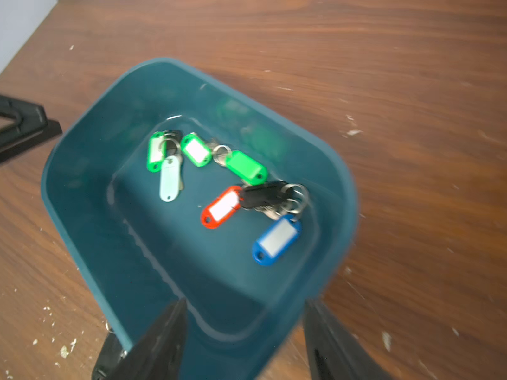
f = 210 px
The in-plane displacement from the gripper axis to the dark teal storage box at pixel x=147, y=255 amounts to 8.9 cm to the left and 6.1 cm down.
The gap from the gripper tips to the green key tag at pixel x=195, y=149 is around 17.1 cm.
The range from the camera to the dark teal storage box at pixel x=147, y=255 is 21.3 cm.
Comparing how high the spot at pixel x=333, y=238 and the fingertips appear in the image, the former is higher.
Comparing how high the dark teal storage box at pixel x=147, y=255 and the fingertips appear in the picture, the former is higher.
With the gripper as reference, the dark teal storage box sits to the left.
